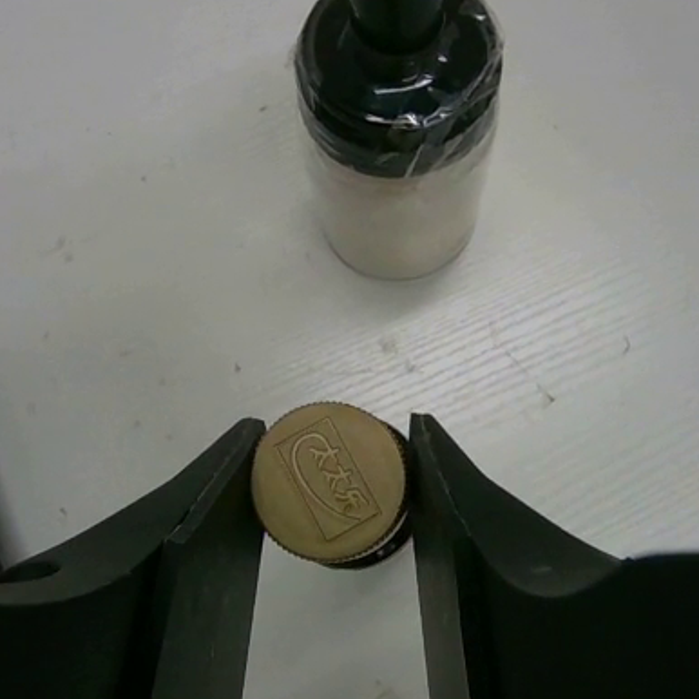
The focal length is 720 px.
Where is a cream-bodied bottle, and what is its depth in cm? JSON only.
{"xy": [401, 46], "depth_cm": 17.8}
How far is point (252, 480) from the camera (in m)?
0.122
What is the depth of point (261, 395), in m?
0.285
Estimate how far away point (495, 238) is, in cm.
29.7
